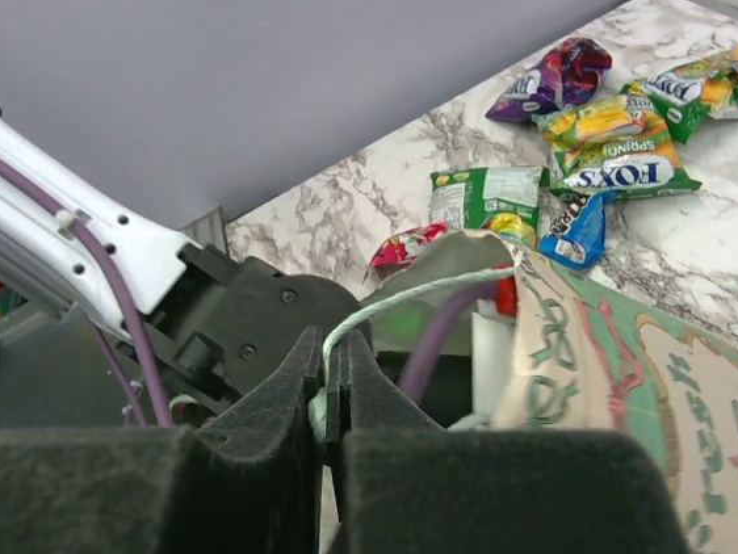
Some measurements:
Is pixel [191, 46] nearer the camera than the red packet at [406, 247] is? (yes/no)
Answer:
No.
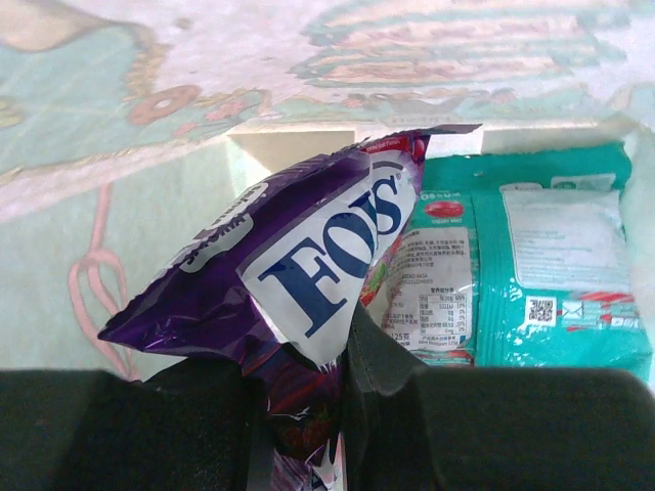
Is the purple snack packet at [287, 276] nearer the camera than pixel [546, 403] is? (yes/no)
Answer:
No.
